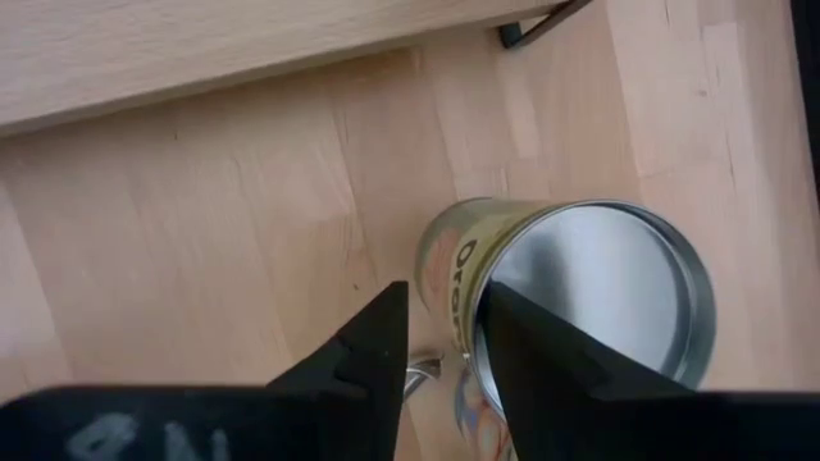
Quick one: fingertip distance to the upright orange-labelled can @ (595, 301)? 1.6 inches
